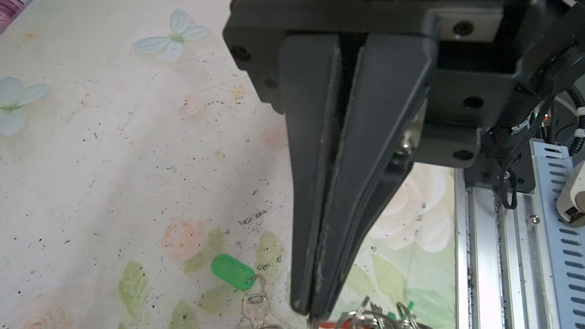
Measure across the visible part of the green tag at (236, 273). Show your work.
Physical size ≈ 4.9 cm
Edge pixels: (213, 260), (253, 284)
Size in the image = sqrt((253 - 213)^2 + (284 - 260)^2) = 47 px
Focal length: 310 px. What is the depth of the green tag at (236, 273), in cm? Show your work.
Depth = focal length * physical size / size in the image = 310 * 4.9 / 47 = 32.3 cm
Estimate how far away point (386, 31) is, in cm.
9.2
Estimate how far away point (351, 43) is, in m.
0.10
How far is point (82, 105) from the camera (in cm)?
43.0
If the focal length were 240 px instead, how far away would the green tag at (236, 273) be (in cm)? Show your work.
Depth = focal length * physical size / size in the image = 240 * 4.9 / 47 = 25.0 cm
